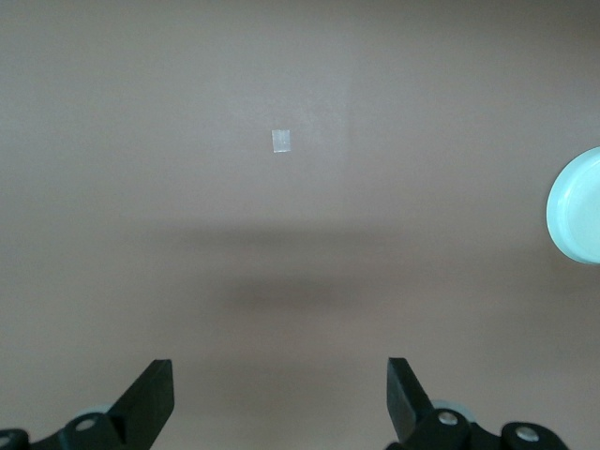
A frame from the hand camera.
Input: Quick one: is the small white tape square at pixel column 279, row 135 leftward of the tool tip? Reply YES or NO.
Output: YES.
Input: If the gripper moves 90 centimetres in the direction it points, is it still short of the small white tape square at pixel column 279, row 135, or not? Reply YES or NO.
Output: NO.
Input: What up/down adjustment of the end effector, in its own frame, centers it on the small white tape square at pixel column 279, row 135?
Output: 16.2 centimetres up.
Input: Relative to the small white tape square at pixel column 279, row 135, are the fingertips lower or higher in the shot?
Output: Lower.
